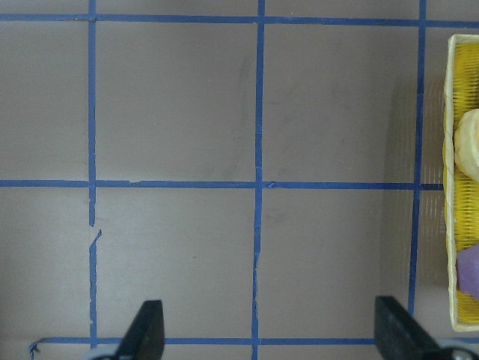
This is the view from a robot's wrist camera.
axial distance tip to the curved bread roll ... 320 mm.
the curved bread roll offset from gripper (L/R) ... 289 mm to the right.
